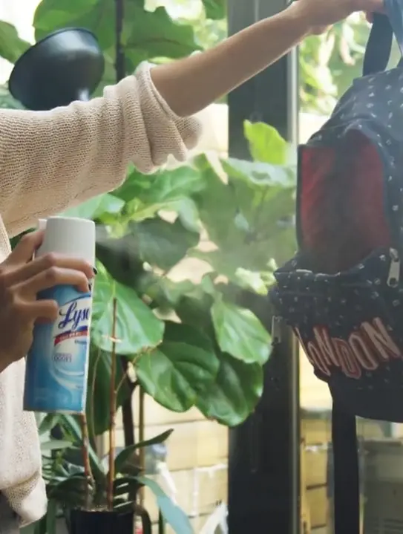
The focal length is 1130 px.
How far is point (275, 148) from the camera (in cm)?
191.0
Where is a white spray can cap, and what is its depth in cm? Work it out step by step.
Pixel: (68, 238)
Edge pixels: (38, 226), (94, 244)
Span in the image = sqrt((94 - 38)^2 + (244 - 226)^2) = 59 px
Actual span ≈ 7.2 cm
Depth = focal length * actual span / span in the image = 1130 * 7.2 / 59 = 137.9 cm
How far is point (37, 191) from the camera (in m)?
1.54
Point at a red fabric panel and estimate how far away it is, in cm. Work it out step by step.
Pixel: (342, 203)
Edge pixels: (339, 269), (349, 133)
Span in the image = sqrt((349 - 339)^2 + (269 - 133)^2) = 136 px
Actual span ≈ 18.8 cm
Depth = focal length * actual span / span in the image = 1130 * 18.8 / 136 = 156.2 cm
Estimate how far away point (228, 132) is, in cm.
207.7
